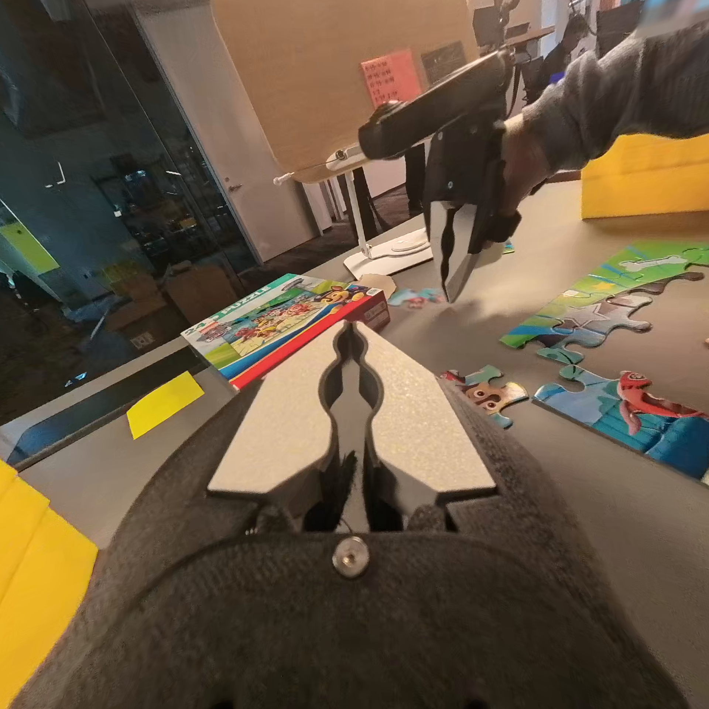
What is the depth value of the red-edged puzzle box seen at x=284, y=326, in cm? 32.0 centimeters
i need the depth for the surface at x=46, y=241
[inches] 130.2 inches
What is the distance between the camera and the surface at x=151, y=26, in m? 2.763 meters
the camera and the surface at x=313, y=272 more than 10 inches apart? Yes
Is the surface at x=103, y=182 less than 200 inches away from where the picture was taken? Yes
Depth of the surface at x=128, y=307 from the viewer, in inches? 97.5 inches
